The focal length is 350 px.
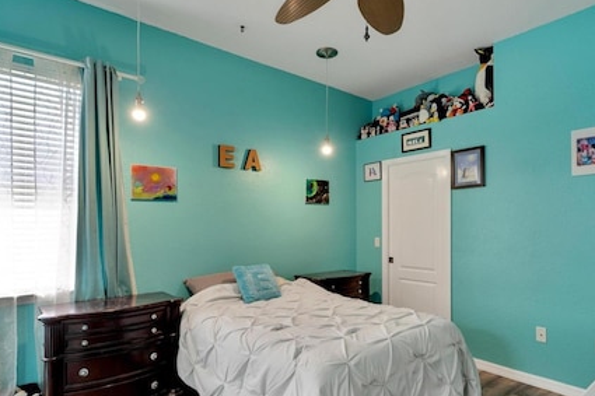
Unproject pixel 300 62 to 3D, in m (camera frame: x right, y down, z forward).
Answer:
(0.05, -1.37, 3.74)

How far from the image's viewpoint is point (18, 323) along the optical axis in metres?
2.48

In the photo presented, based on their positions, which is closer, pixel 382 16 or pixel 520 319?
pixel 382 16

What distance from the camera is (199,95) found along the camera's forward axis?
3.37m

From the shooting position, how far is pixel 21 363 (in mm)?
2473

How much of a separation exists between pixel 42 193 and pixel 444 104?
356 centimetres

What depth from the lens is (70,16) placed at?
9.25ft

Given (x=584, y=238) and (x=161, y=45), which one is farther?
(x=161, y=45)

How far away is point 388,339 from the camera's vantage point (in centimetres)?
187

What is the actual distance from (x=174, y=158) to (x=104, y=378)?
174cm

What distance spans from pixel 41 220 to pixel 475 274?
3536 millimetres

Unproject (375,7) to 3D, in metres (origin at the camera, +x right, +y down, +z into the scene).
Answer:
(0.45, -1.06, 2.04)

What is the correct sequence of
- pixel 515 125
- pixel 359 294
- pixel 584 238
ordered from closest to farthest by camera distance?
pixel 584 238 < pixel 515 125 < pixel 359 294

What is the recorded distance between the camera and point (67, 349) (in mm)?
2222

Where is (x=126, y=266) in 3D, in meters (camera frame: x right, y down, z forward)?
(-1.27, 0.53, 2.75)

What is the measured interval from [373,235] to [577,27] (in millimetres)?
2714

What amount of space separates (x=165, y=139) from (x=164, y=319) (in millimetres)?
1490

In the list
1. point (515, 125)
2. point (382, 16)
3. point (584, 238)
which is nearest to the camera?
point (382, 16)

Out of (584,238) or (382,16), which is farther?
(584,238)

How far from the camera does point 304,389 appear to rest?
1.59 metres

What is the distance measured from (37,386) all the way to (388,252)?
335cm

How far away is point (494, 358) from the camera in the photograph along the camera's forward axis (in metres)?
3.01

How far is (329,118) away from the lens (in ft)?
14.1
